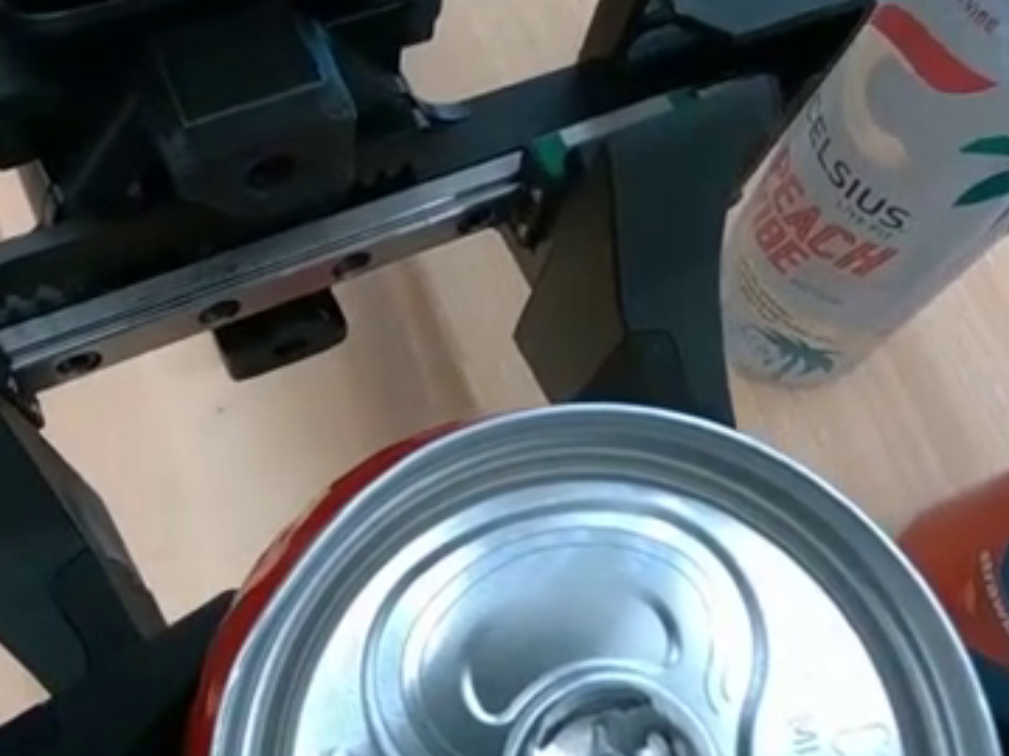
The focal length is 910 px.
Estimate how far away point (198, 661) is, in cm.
8.4
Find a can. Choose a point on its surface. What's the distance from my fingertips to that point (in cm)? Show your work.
Where the fingertips would meet: at (553, 625), depth: about 10.9 cm
Can: at (594, 740), depth: about 6.2 cm
Ahead = object depth - fingertip depth = 6.2 - 10.9 = -4.7 cm
Right of the fingertips: about -0.2 cm
Down from the fingertips: about 0.0 cm
Distance = sqrt(ahead^2 + right^2 + down^2) = sqrt((-4.7)^2 + (-0.2)^2 + 0.0^2) = 4.7 cm
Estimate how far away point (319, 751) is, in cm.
6.1
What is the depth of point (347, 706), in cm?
6.2
